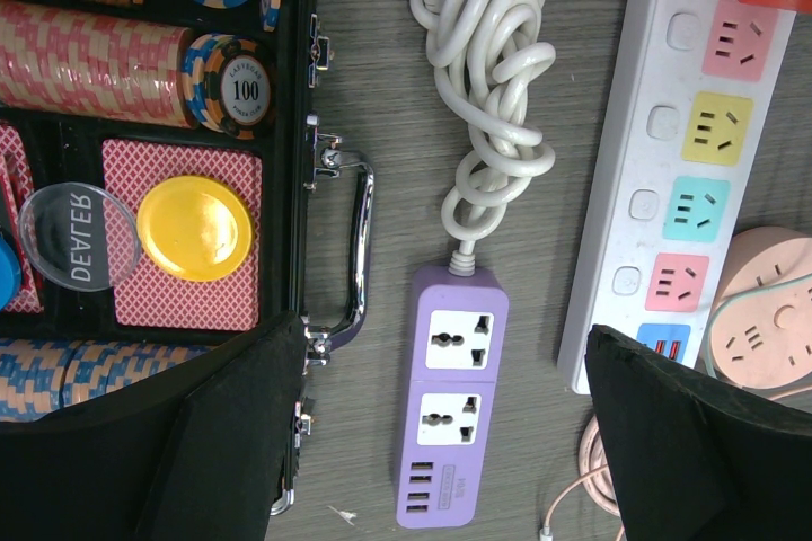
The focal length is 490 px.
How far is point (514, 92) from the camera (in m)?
0.22
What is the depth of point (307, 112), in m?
0.21
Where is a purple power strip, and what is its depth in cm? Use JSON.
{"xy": [438, 468], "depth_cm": 28.5}
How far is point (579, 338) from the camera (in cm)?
27.9
